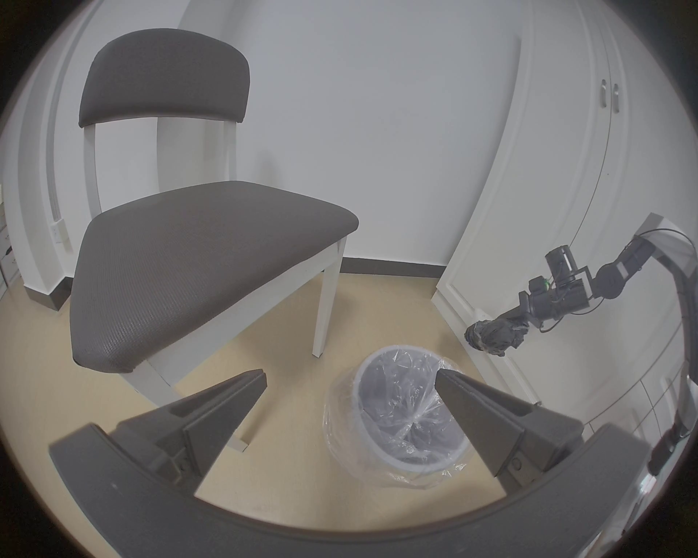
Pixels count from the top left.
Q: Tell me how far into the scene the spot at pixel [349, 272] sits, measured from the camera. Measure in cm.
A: 97.0cm
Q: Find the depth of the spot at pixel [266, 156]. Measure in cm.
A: 57.5cm
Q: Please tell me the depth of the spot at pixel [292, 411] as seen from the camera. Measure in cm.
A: 40.5cm
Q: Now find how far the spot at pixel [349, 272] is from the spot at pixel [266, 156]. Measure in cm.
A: 64.4cm
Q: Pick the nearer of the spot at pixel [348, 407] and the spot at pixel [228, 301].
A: The spot at pixel [228, 301]
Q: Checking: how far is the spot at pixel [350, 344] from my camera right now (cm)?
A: 61.7cm
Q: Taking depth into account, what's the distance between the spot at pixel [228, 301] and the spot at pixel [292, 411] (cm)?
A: 42.7cm
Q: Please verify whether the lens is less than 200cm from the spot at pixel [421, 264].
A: Yes
